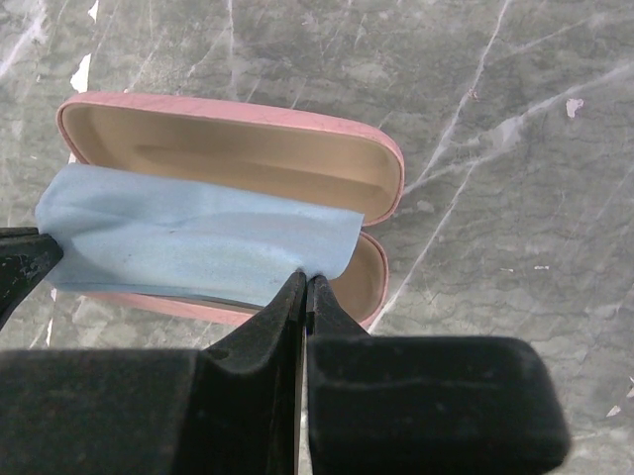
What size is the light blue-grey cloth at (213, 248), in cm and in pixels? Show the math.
Physical size ≈ 12.9 cm
Edges: (37, 221), (344, 269)
Size in pixels = √((344 - 37)² + (269 - 221)²) = 311 px
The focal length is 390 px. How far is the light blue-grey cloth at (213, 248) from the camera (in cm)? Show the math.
Depth = focal length · physical size / size in pixels = 390 · 12.9 / 311 = 16.2 cm
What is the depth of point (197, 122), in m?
0.169
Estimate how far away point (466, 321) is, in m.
0.205
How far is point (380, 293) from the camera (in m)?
0.176
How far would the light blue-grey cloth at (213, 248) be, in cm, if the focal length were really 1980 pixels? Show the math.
Depth = focal length · physical size / size in pixels = 1980 · 12.9 / 311 = 82.1 cm
